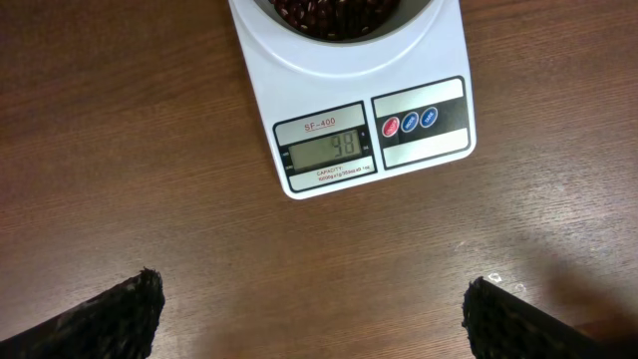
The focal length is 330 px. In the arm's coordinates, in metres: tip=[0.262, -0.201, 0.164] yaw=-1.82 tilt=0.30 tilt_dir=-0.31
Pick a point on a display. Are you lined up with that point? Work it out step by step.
Display: pixel (337, 148)
Spot straight below the gripper: (314, 192)
Offset right in the picture ≈ 0.017 m
Offset up in the picture ≈ 0.034 m
Picture right, in the arm's axes = (cos(yaw), sin(yaw)) = (cos(-1.82), sin(-1.82)) = (-0.247, -0.969)
Picture up, in the arm's axes = (-sin(yaw), cos(yaw)) = (0.969, -0.247)
Move = offset right × picture right + offset up × picture up = 0.017 × (-0.247, -0.969) + 0.034 × (0.969, -0.247) = (0.029, -0.025) m
Target = tip + move = (0.262, -0.201) + (0.029, -0.025) = (0.291, -0.226) m
Distance to move = √(0.029² + (-0.025)²) = 0.038 m
Lined up (within 0.02 m)? 0.038 ≥ 0.02, so no
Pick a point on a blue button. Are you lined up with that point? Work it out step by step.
Blue button: pixel (431, 114)
Spot straight below the gripper: (314, 192)
Offset right in the picture ≈ 0.086 m
Offset up in the picture ≈ 0.060 m
Picture right, in the arm's axes = (cos(yaw), sin(yaw)) = (cos(-1.82), sin(-1.82)) = (-0.247, -0.969)
Picture up, in the arm's axes = (-sin(yaw), cos(yaw)) = (0.969, -0.247)
Move = offset right × picture right + offset up × picture up = 0.086 × (-0.247, -0.969) + 0.060 × (0.969, -0.247) = (0.037, -0.098) m
Target = tip + move = (0.262, -0.201) + (0.037, -0.098) = (0.299, -0.299) m
Distance to move = √(0.037² + (-0.098)²) = 0.105 m
Lined up (within 0.02 m)? 0.105 ≥ 0.02, so no
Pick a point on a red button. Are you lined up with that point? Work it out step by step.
Red button: pixel (391, 126)
Spot straight below the gripper: (314, 192)
Offset right in the picture ≈ 0.056 m
Offset up in the picture ≈ 0.050 m
Picture right, in the arm's axes = (cos(yaw), sin(yaw)) = (cos(-1.82), sin(-1.82)) = (-0.247, -0.969)
Picture up, in the arm's axes = (-sin(yaw), cos(yaw)) = (0.969, -0.247)
Move = offset right × picture right + offset up × picture up = 0.056 × (-0.247, -0.969) + 0.050 × (0.969, -0.247) = (0.035, -0.067) m
Target = tip + move = (0.262, -0.201) + (0.035, -0.067) = (0.297, -0.268) m
Distance to move = √(0.035² + (-0.067)²) = 0.076 m
Lined up (within 0.02 m)? 0.076 ≥ 0.02, so no
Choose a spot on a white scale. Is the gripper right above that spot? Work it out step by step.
White scale: pixel (366, 105)
Spot straight below the gripper: (314, 192)
Offset right in the picture ≈ 0.037 m
Offset up in the picture ≈ 0.065 m
Picture right, in the arm's axes = (cos(yaw), sin(yaw)) = (cos(-1.82), sin(-1.82)) = (-0.247, -0.969)
Picture up, in the arm's axes = (-sin(yaw), cos(yaw)) = (0.969, -0.247)
Move = offset right × picture right + offset up × picture up = 0.037 × (-0.247, -0.969) + 0.065 × (0.969, -0.247) = (0.054, -0.052) m
Target = tip + move = (0.262, -0.201) + (0.054, -0.052) = (0.316, -0.253) m
Distance to move = √(0.054² + (-0.052)²) = 0.075 m
Lined up (within 0.02 m)? 0.075 ≥ 0.02, so no
